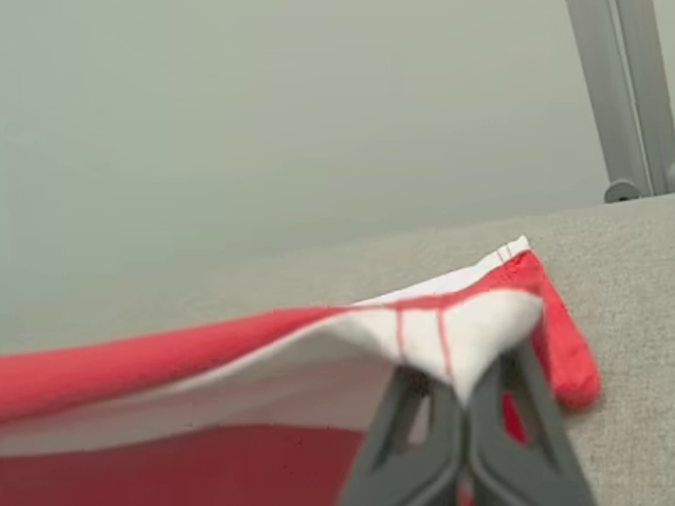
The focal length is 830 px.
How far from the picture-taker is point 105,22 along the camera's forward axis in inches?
36.56

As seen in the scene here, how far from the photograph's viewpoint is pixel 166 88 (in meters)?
0.941

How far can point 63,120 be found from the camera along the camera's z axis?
1012 mm

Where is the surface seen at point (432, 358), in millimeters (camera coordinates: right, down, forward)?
(11, 12, 96)

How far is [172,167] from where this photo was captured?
3.257 ft

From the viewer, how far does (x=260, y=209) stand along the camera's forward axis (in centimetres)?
97.9

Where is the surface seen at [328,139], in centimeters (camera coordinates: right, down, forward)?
(-0.8, -12.1, 90.2)

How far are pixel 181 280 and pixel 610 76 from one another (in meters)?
0.438

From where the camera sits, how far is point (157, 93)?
949mm

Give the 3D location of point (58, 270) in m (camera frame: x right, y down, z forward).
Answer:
(-0.363, 0.025, 1.138)

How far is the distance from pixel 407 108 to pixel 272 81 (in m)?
0.148

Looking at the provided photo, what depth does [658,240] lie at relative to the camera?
421mm

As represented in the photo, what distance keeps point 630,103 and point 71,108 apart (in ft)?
2.049

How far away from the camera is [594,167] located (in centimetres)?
81.2

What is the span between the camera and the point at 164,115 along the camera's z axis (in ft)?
3.149
